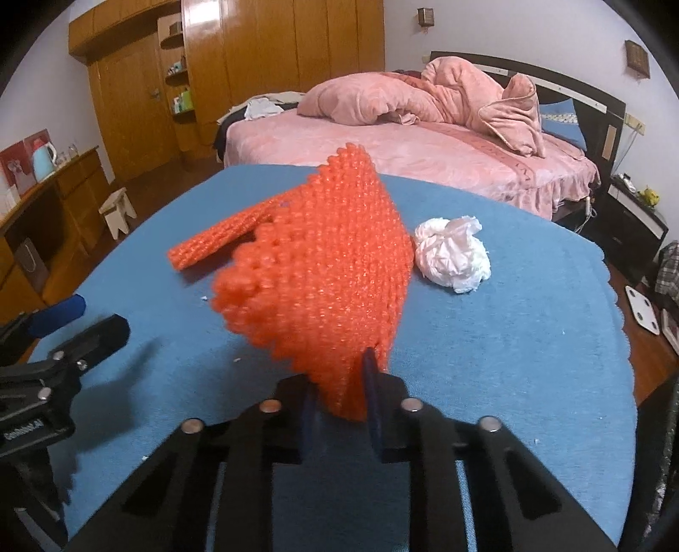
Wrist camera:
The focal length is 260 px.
Measured from the camera, pixel (427, 84) is 82.2 cm away.
Along the camera's viewing axis, pixel (262, 314) is 7.7 cm out.
Looking through the camera, pixel (360, 284) is about 11.7 cm away.
Pixel (446, 246) has a depth from the camera of 15.8 cm.
By my estimate, pixel (157, 160) is 232.5 cm from the camera.
The distance between the camera and pixel (419, 236) comes out to 17.9 cm.
The real-world distance between pixel (459, 412) and pixel (419, 236) is approximately 12.1 cm.
